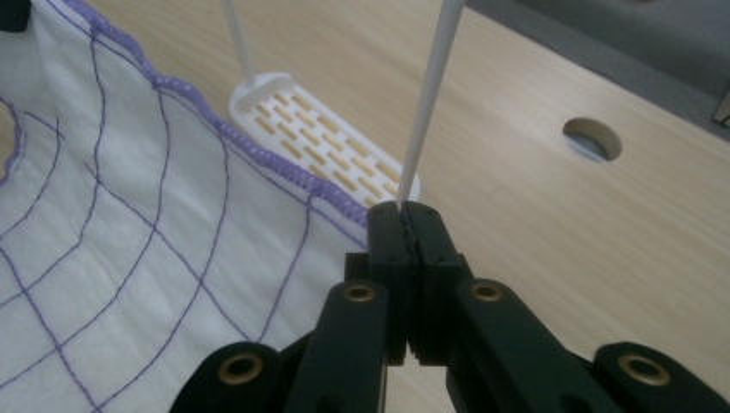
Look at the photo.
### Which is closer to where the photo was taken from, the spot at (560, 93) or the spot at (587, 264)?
spot at (587, 264)

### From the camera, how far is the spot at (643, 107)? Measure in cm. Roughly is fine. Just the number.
34

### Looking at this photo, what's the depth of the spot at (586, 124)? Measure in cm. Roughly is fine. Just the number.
33

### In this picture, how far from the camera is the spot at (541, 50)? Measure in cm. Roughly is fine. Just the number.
37

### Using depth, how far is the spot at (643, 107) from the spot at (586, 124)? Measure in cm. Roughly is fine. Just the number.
6

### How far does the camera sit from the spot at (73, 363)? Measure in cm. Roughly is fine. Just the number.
21

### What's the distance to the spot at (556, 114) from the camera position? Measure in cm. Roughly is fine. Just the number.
33

